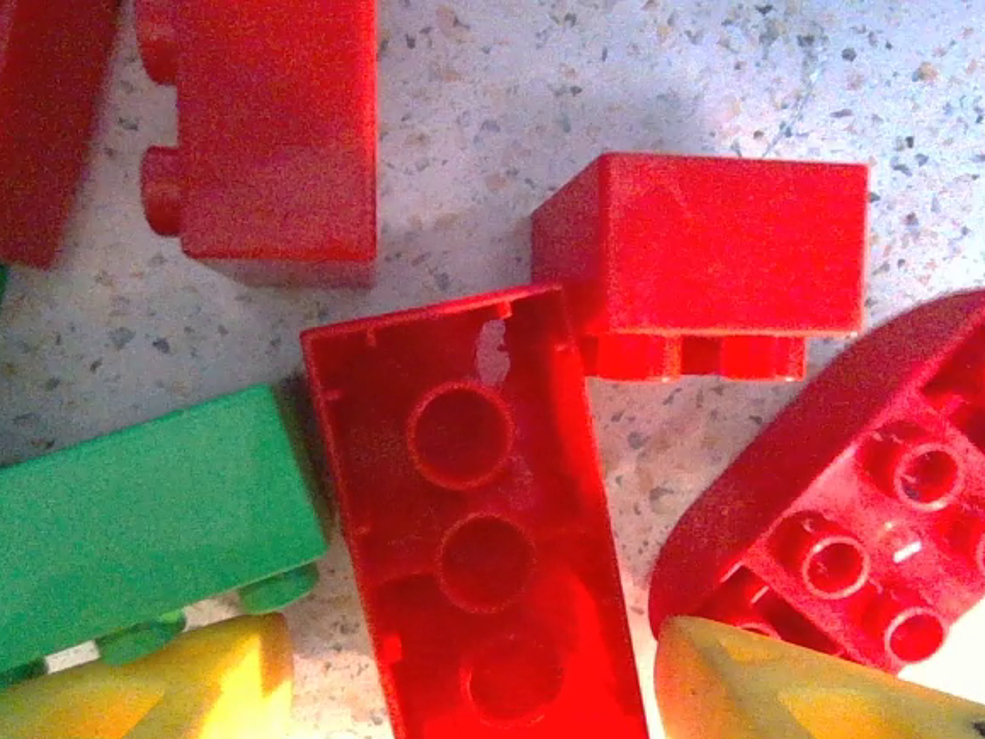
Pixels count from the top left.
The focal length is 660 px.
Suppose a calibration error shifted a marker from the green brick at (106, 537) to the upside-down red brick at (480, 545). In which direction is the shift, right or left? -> right
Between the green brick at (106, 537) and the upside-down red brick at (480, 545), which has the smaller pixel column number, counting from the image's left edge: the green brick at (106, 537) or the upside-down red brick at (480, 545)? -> the green brick
